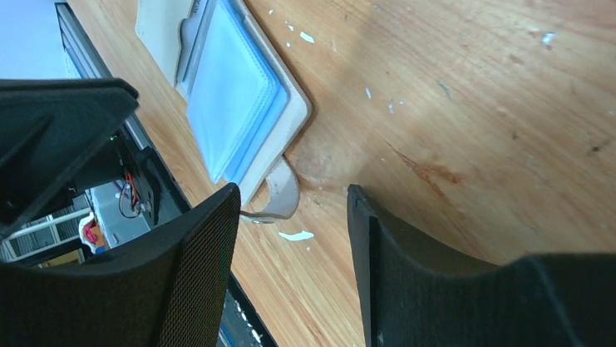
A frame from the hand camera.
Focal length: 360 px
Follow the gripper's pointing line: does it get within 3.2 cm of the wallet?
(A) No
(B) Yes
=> A
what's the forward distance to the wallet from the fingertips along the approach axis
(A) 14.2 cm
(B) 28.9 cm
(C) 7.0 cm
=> C
